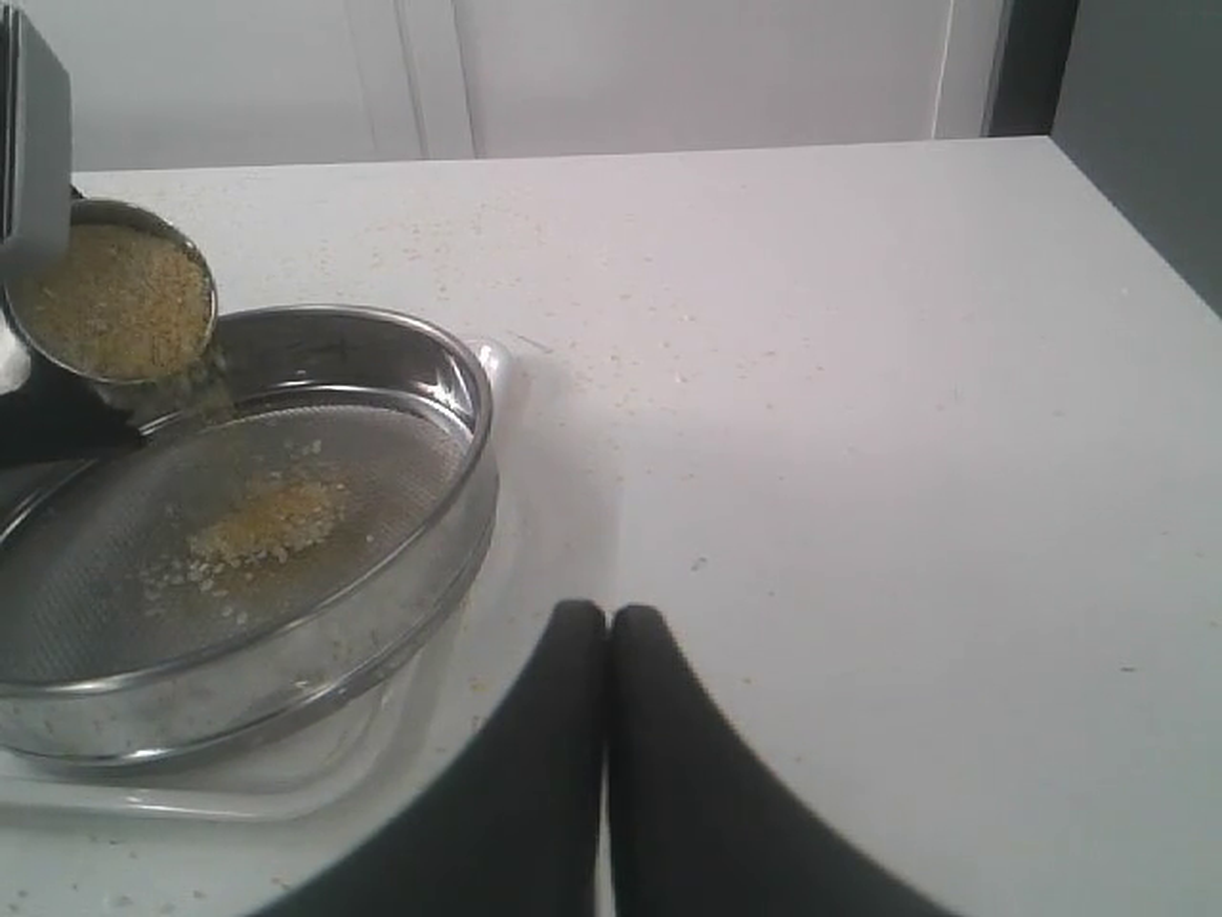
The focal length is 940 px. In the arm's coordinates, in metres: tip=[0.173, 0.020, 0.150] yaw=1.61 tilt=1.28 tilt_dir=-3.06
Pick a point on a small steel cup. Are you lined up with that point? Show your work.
Small steel cup: at (115, 295)
Spot straight below the gripper: below the picture
Error right in the picture ≈ -0.165 m
Error up in the picture ≈ 0.196 m
Picture right, in the arm's axes = (cos(yaw), sin(yaw)) = (cos(1.61), sin(1.61)) = (-0.039, 0.999)
Picture up, in the arm's axes = (-sin(yaw), cos(yaw)) = (-0.999, -0.039)
Move = error right × picture right + error up × picture up = -0.165 × (-0.039, 0.999) + 0.196 × (-0.999, -0.039) = (-0.189, -0.172) m
Target = tip + move = (0.173, 0.020) + (-0.189, -0.172) = (-0.016, -0.152) m
Distance to move = √((-0.189)² + (-0.172)²) = 0.256 m
Lined up (within 0.02 m)? 0.256 ≥ 0.02, so no
